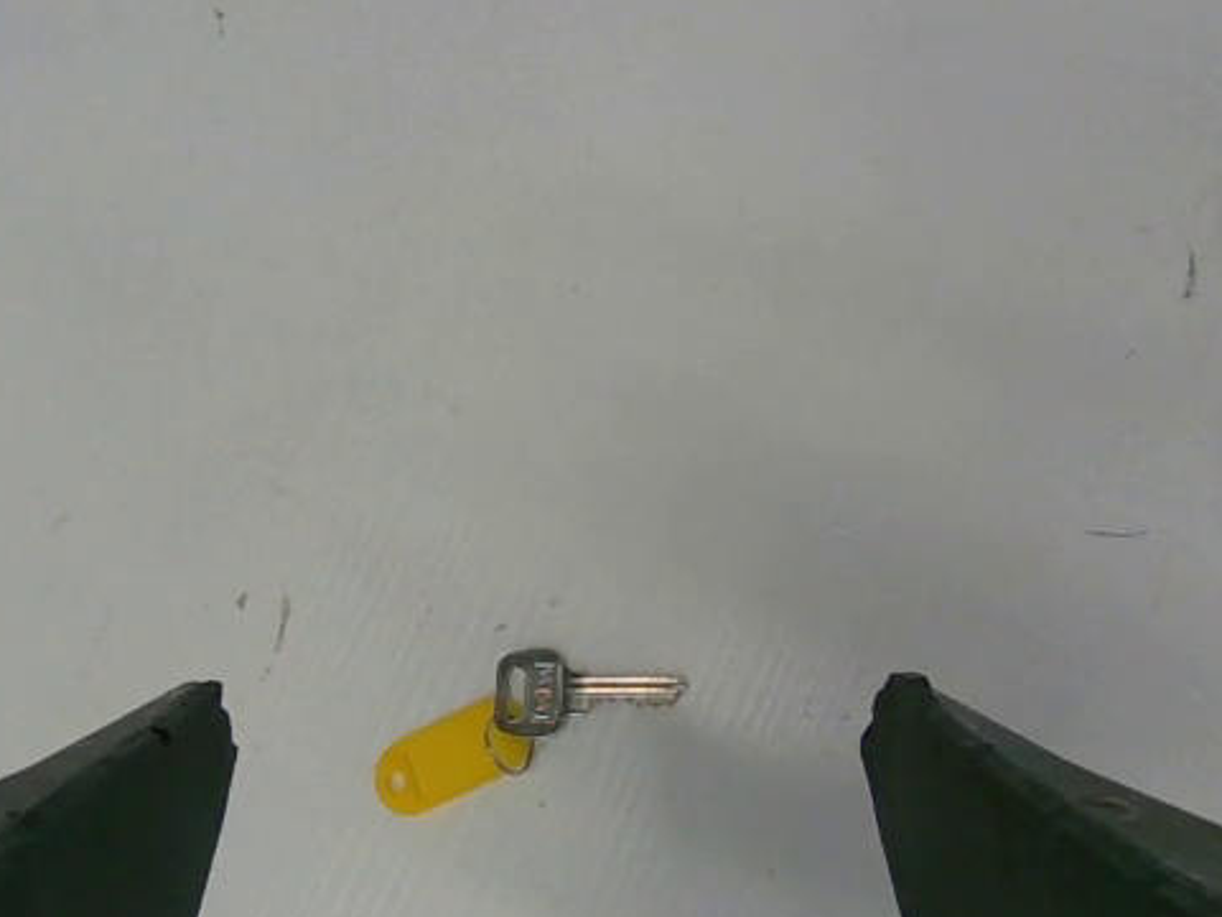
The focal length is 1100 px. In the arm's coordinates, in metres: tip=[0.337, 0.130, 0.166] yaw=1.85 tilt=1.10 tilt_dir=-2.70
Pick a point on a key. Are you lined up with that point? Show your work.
Key: at (543, 691)
Spot straight below the gripper: (730, 742)
Error right in the image ≈ -0.051 m
Error up in the image ≈ 0.015 m
Image right, in the arm's axes = (cos(yaw), sin(yaw)) = (cos(1.85), sin(1.85)) = (-0.276, 0.961)
Image up, in the arm's axes = (-sin(yaw), cos(yaw)) = (-0.961, -0.276)
Move = error right × image right + error up × image up = -0.051 × (-0.276, 0.961) + 0.015 × (-0.961, -0.276) = (0.000, -0.053) m
New position = tip + move = (0.337, 0.130) + (0.000, -0.053) = (0.337, 0.077) m
Length of the move = √(0.000² + (-0.053)²) = 0.053 m
Lined up (within 0.02 m)? 0.053 ≥ 0.02, so no
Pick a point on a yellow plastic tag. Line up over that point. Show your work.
Yellow plastic tag: at (462, 752)
Spot straight below the gripper: (730, 742)
Error right in the image ≈ -0.075 m
Error up in the image ≈ -0.001 m
Image right, in the arm's axes = (cos(yaw), sin(yaw)) = (cos(1.85), sin(1.85)) = (-0.276, 0.961)
Image up, in the arm's axes = (-sin(yaw), cos(yaw)) = (-0.961, -0.276)
Move = error right × image right + error up × image up = -0.075 × (-0.276, 0.961) + (-0.001) × (-0.961, -0.276) = (0.022, -0.072) m
New position = tip + move = (0.337, 0.130) + (0.022, -0.072) = (0.359, 0.058) m
Length of the move = √(0.022² + (-0.072)²) = 0.075 m
Lined up already (within 0.02 m)? 0.075 ≥ 0.02, so no
